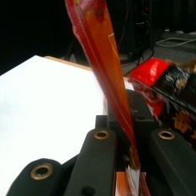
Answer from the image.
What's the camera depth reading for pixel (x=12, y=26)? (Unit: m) Looking through the camera, pixel (x=12, y=26) is about 1.30 meters away.
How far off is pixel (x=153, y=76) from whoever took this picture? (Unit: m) The distance from the camera to pixel (x=153, y=76) is 0.20 meters.
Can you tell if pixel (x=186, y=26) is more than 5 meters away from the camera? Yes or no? no
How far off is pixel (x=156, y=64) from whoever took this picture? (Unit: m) In this image, the depth of pixel (x=156, y=64) is roughly 0.20 meters.
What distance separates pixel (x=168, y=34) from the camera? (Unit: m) The depth of pixel (x=168, y=34) is 2.12 meters.
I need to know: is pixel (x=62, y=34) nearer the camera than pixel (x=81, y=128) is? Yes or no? no
